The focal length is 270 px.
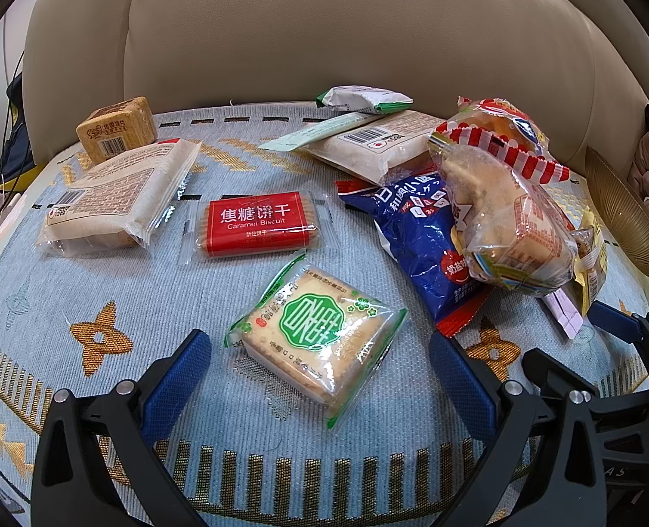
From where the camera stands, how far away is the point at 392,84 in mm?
231

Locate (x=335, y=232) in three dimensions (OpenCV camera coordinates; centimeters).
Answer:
(0.6, -1.8, 14.8)

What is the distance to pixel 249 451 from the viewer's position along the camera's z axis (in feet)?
0.261

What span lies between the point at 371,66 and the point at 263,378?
0.939 ft

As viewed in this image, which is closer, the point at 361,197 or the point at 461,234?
the point at 461,234

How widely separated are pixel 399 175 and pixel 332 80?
0.519ft

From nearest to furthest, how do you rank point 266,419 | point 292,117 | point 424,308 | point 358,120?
point 266,419 < point 424,308 < point 358,120 < point 292,117

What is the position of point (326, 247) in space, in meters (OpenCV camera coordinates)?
(0.001, -0.009, 0.141)

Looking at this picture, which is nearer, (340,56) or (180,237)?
(180,237)

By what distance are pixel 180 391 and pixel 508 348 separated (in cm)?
15.3

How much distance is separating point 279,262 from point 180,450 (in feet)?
0.330

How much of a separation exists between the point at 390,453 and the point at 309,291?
76 mm

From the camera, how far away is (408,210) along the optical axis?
133 millimetres

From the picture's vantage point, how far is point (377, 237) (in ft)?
0.483

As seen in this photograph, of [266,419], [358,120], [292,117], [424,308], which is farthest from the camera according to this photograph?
[292,117]

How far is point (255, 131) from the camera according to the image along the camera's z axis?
0.693 ft

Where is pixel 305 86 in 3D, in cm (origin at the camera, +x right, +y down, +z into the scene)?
(-1.8, -18.2, 22.8)

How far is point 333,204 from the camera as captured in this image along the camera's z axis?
16.1cm

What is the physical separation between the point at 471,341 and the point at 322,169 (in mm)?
146

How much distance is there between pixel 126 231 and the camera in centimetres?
10.9

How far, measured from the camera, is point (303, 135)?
0.154 meters

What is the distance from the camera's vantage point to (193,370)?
0.085 meters
